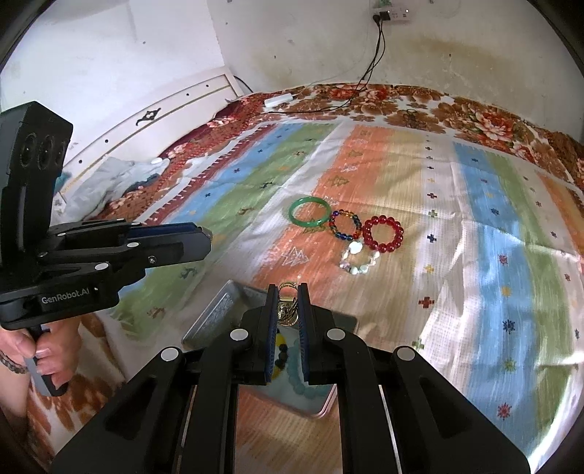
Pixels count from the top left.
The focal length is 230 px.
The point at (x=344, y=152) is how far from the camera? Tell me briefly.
Estimated at 52.3 cm.
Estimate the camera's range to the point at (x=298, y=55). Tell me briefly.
Its depth is about 85.4 cm.
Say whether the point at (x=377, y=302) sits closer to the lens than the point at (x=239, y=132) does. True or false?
True.
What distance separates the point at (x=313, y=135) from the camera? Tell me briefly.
Estimated at 62.8 cm.
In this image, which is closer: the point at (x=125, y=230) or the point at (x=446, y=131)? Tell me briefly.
Closer: the point at (x=125, y=230)
